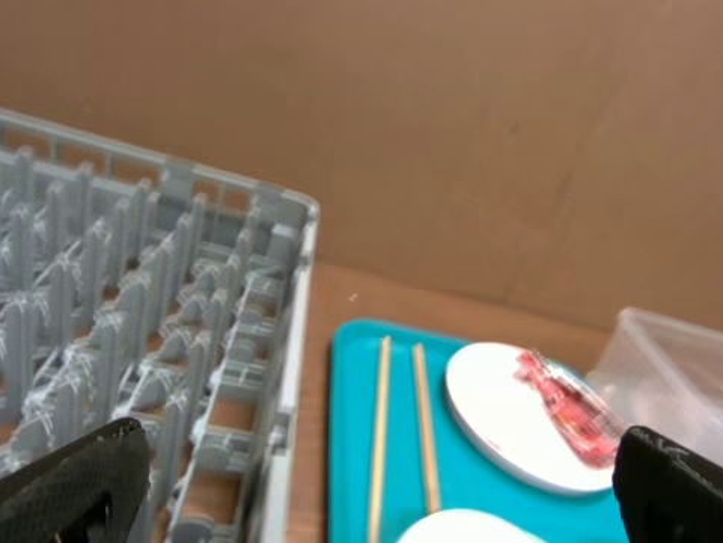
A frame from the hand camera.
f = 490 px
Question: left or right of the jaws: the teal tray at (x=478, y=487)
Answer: right

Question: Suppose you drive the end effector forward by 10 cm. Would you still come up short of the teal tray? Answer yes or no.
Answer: yes

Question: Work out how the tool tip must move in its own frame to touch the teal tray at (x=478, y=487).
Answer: right: 7.5 cm, down: 25.2 cm, forward: 20.3 cm

